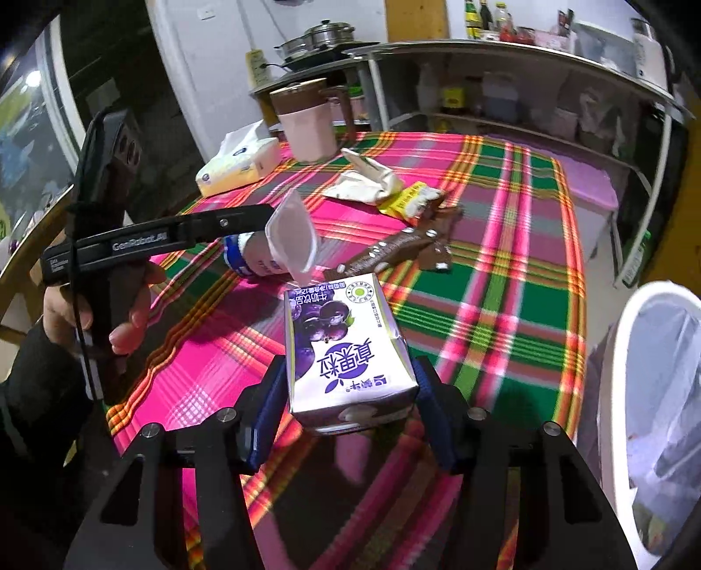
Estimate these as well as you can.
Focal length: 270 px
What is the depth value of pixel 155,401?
Approximately 16.0cm.

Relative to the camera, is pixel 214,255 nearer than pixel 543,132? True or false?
true

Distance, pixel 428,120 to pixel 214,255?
Somewhere around 119.6cm.

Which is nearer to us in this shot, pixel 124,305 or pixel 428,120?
Should be pixel 124,305.

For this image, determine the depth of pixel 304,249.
Pixel 304,249 sits about 20.2cm away.

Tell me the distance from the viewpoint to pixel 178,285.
The depth is 25.4cm.

